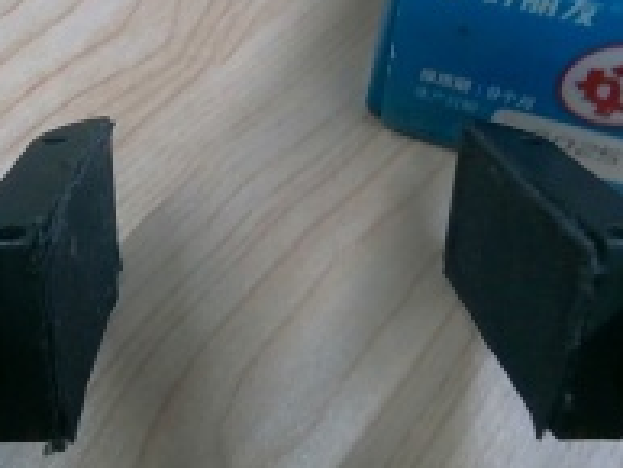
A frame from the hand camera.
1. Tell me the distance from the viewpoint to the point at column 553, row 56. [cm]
9.4 centimetres.
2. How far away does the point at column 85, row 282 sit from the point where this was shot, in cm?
8.0 centimetres.
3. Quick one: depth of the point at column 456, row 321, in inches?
4.3 inches.
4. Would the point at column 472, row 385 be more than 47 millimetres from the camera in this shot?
Yes.
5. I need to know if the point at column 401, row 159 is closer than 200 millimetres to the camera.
Yes.
